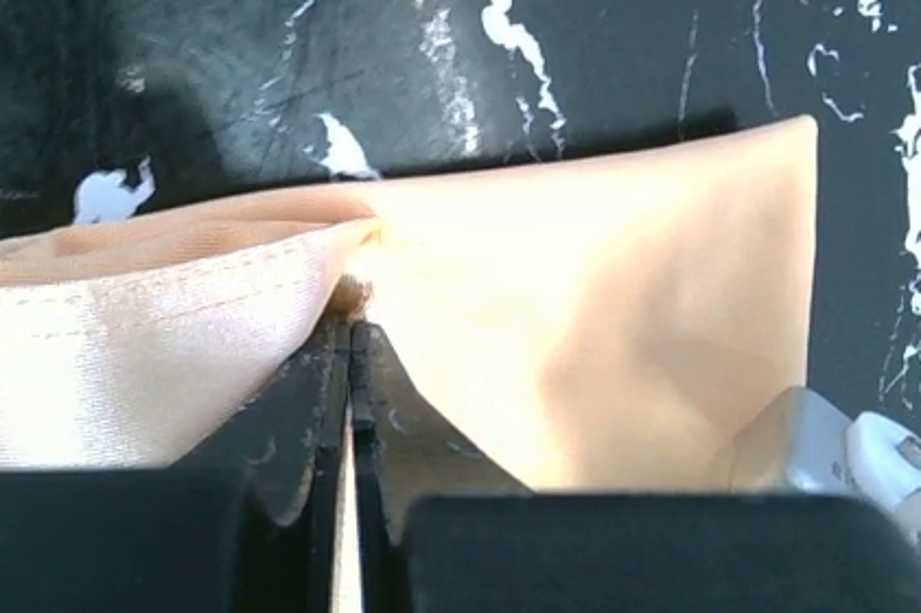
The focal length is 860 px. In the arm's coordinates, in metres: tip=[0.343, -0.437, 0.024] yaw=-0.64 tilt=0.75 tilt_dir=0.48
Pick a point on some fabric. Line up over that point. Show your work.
Fabric: at (604, 311)
Where the gripper would land: (337, 327)
Gap right in the picture ≈ 0.054 m
Gap up in the picture ≈ 0.000 m
Picture right, in the arm's axes = (cos(yaw), sin(yaw)) = (cos(-0.64), sin(-0.64)) = (0.802, -0.597)
Picture up, in the arm's axes = (-sin(yaw), cos(yaw)) = (0.597, 0.802)
Move = gap right × picture right + gap up × picture up = 0.054 × (0.802, -0.597) + 0.000 × (0.597, 0.802) = (0.043, -0.032) m
New position = tip + move = (0.343, -0.437) + (0.043, -0.032) = (0.386, -0.469) m
Distance to move = √(0.043² + (-0.032)²) = 0.054 m
Already lined up (within 0.02 m)? 0.054 ≥ 0.02, so no
